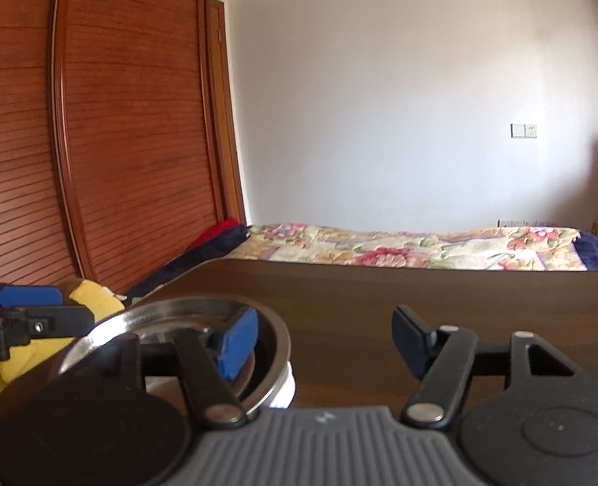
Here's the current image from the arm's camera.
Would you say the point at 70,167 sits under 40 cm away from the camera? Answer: no
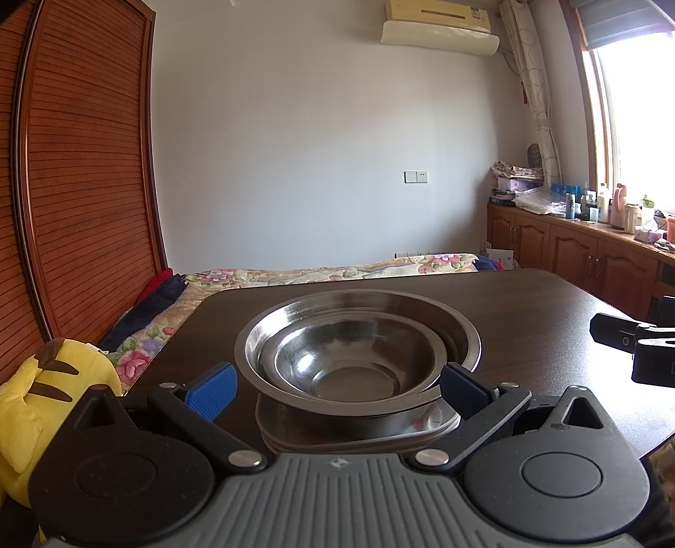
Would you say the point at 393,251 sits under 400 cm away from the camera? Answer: yes
